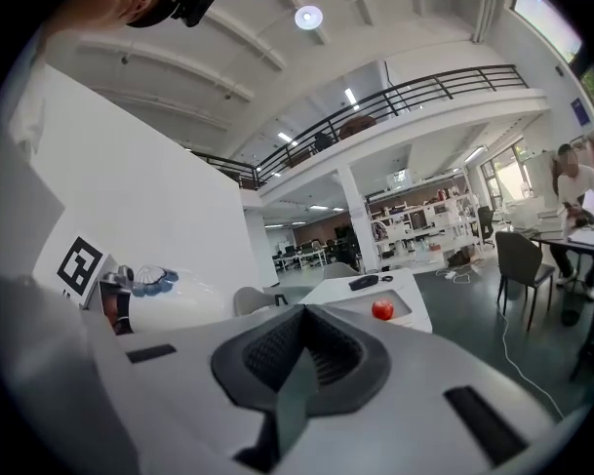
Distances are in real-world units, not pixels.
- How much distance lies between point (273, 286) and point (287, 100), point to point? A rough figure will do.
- 605 centimeters
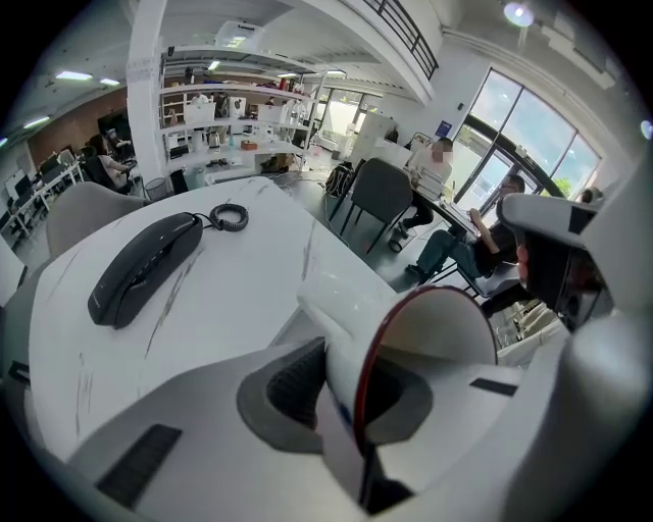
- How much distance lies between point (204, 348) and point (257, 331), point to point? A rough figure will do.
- 6 centimeters
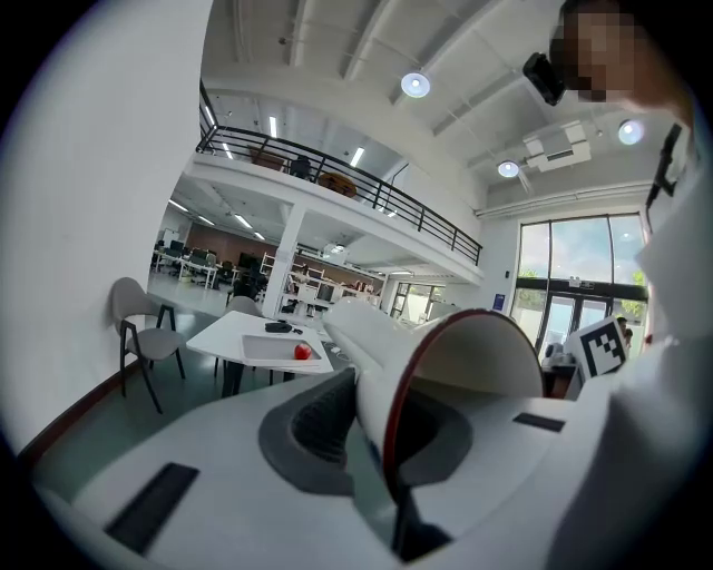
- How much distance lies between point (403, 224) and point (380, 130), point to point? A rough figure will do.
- 269 centimeters
